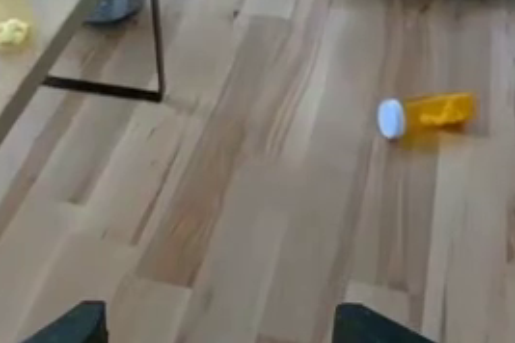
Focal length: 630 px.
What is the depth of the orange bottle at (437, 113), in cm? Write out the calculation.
Physical span: about 7.1 cm
Endpoints: (378, 119), (474, 110)
Span in the image = sqrt((474 - 378)^2 + (119 - 110)^2) = 96 px
Distance from the camera = focal length * physical span / span in the image = 630 * 7.1 / 96 = 46.6 cm
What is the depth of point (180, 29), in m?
0.55
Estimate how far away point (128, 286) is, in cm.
38.2
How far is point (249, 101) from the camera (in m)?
0.48
